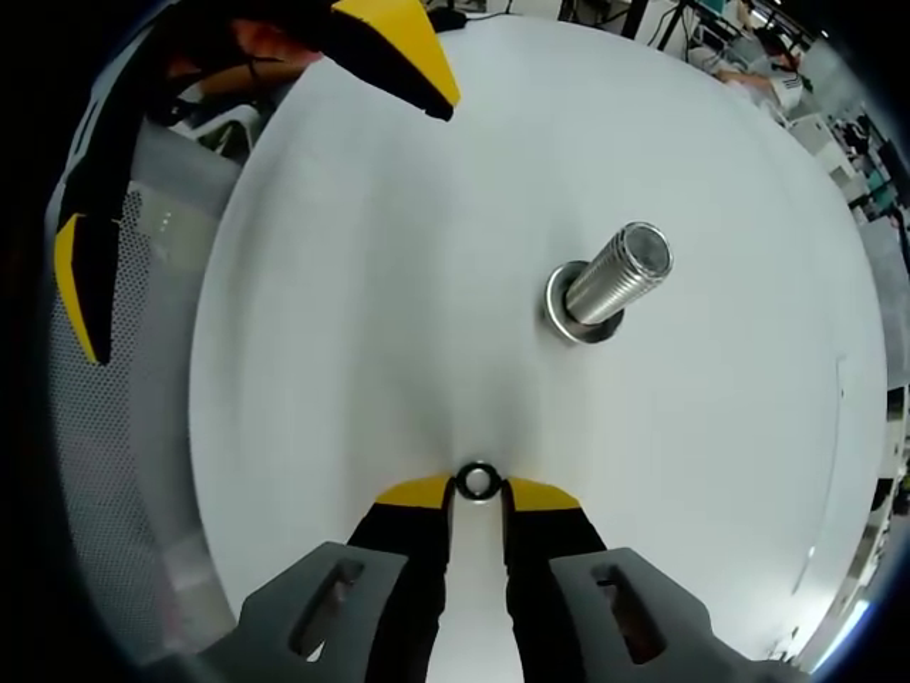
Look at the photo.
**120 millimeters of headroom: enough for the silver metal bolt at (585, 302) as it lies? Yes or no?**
Yes.

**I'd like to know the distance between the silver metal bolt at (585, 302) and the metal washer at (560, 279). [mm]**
21 millimeters.

